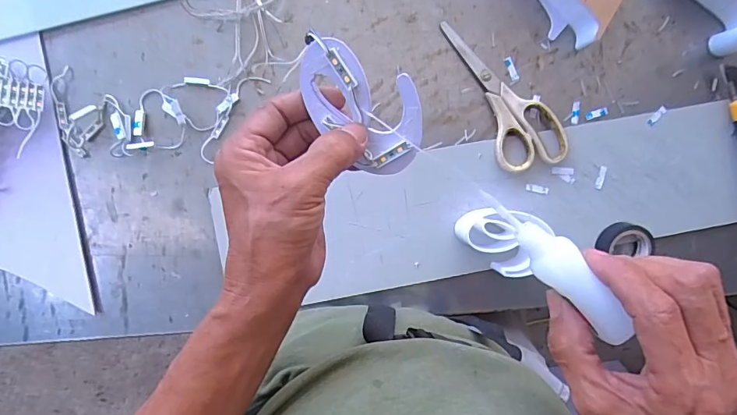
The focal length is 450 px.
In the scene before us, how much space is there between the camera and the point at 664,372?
0.21 meters

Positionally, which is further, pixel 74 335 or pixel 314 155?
pixel 74 335

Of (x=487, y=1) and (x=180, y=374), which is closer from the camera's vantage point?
(x=180, y=374)

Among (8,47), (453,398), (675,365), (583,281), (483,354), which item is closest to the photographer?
(675,365)

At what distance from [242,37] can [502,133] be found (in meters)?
0.29

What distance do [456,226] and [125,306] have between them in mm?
361

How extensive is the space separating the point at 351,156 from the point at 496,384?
0.587ft

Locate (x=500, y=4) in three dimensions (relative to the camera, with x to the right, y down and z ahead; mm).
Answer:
(143, -219, 481)

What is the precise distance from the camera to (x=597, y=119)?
0.49 metres

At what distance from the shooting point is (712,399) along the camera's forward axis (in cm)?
20.1

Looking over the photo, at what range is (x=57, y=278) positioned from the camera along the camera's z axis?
457 mm

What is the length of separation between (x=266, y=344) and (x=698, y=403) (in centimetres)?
22.1

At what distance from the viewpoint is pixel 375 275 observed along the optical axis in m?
0.48

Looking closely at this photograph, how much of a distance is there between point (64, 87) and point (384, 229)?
35.8cm

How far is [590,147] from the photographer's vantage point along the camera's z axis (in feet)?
1.61

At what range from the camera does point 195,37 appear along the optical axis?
0.46m

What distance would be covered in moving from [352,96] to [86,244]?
1.159 ft

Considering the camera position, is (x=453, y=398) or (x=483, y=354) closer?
(x=453, y=398)

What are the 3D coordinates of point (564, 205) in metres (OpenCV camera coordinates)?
(0.216, -0.002, 0.490)

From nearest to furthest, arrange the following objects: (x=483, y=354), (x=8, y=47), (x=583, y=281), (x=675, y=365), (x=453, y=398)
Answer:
1. (x=675, y=365)
2. (x=583, y=281)
3. (x=453, y=398)
4. (x=483, y=354)
5. (x=8, y=47)

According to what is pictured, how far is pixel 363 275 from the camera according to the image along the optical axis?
1.572 feet

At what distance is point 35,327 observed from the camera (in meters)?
0.46

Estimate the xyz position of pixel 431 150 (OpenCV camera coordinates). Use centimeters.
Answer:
(6.8, -6.1, 48.0)
